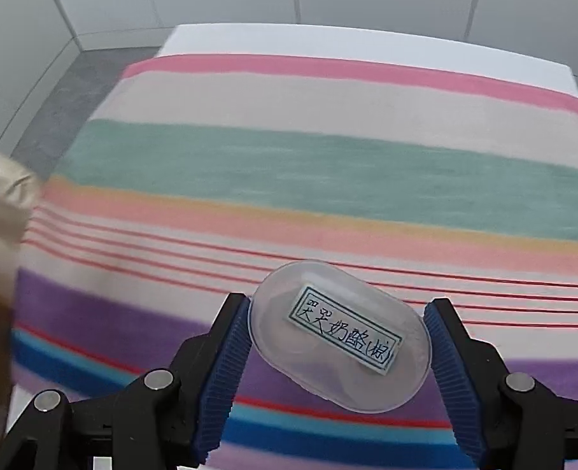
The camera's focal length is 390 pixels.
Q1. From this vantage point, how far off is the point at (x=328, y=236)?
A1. roughly 0.32 metres

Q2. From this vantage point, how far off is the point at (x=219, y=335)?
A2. roughly 0.10 metres

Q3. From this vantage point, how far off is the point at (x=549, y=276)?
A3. roughly 0.28 metres

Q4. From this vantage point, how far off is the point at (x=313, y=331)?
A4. roughly 0.11 metres

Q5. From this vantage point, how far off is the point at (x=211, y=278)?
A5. roughly 0.32 metres

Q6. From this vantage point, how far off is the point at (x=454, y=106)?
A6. roughly 0.37 metres

